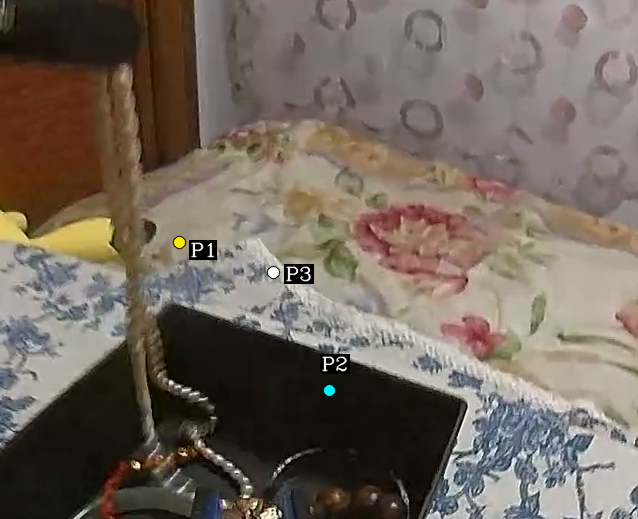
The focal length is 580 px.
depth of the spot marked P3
821 millimeters.
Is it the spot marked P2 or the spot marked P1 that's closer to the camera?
That would be the spot marked P2.
